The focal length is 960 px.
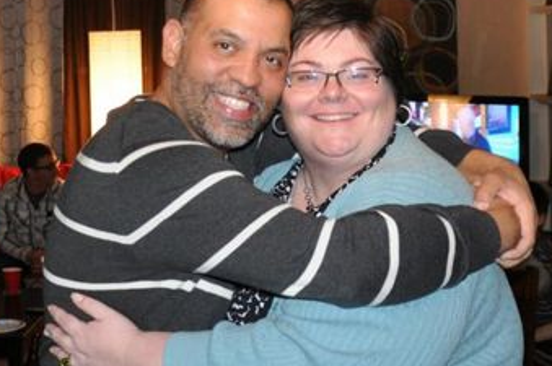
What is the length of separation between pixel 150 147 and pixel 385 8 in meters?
6.22

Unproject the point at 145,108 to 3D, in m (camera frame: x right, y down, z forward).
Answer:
(-0.21, -0.12, 1.53)

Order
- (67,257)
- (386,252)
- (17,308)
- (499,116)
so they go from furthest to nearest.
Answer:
(499,116) > (17,308) > (67,257) > (386,252)

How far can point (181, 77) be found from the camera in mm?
1743

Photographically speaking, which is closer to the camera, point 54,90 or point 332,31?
point 332,31

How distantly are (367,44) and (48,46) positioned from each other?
6.37m

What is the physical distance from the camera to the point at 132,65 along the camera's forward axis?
18.7 ft

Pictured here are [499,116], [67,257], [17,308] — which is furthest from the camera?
[499,116]

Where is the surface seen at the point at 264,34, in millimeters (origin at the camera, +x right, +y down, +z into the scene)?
(-20, -254, 1646)

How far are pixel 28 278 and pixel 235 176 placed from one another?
4.28m

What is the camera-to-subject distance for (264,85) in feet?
5.41

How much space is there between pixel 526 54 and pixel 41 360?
640 centimetres

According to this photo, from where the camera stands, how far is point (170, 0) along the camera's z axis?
7.41m

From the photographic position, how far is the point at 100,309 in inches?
58.8

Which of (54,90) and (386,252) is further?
(54,90)

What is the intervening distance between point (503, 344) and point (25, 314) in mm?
3409

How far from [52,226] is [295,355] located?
19.2 inches

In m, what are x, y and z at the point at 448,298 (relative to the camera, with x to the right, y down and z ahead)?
(0.24, 0.16, 1.37)

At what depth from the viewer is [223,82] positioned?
1686 millimetres

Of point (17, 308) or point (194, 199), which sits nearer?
point (194, 199)

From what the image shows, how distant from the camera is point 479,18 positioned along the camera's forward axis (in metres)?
7.51

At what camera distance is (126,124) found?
1.51 metres

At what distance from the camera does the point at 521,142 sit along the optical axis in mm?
6814
